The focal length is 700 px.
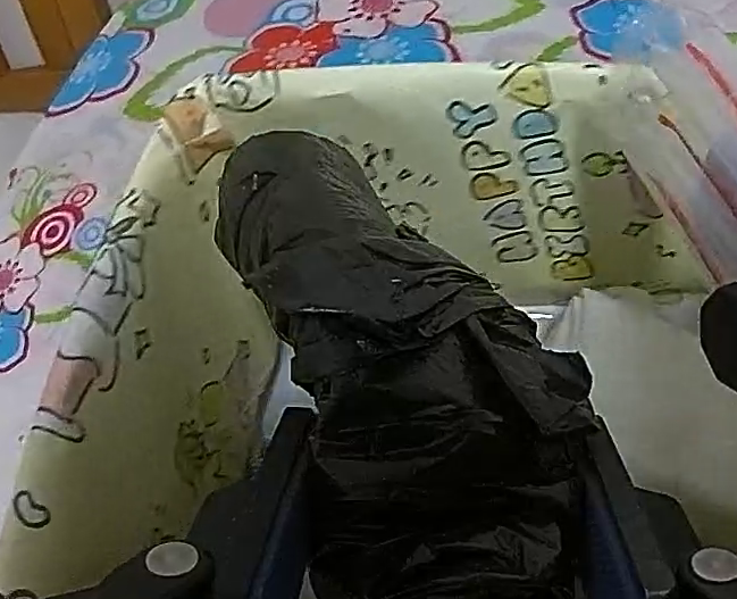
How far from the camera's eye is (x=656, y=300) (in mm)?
202

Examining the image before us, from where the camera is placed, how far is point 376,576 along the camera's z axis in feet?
0.33

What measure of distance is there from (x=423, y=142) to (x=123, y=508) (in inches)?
4.45

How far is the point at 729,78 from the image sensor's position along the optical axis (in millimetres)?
111

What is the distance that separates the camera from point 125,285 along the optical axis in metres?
0.14

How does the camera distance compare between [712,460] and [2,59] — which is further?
[2,59]

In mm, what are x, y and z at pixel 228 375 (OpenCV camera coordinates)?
(-38, 21, 187)

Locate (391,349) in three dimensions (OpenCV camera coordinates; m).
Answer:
(0.003, 0.007, 0.104)

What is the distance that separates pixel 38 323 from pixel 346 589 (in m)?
0.20

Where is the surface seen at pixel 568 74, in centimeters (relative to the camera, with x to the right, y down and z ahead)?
(4.9, -5.5, 16.0)

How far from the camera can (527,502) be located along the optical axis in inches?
3.88

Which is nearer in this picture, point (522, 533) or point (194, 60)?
point (522, 533)

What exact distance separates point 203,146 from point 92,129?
0.655ft

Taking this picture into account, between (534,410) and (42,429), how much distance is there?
0.09 m

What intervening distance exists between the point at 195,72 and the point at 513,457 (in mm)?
313

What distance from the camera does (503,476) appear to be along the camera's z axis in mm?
100

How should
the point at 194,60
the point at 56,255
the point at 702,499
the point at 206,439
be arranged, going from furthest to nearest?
the point at 194,60 → the point at 56,255 → the point at 206,439 → the point at 702,499

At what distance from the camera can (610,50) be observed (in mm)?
329

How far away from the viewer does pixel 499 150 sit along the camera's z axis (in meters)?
0.17

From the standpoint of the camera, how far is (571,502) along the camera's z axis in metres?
0.10

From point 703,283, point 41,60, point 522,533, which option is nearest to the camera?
point 522,533

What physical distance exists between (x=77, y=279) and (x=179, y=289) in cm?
13.2

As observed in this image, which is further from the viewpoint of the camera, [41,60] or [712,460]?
[41,60]
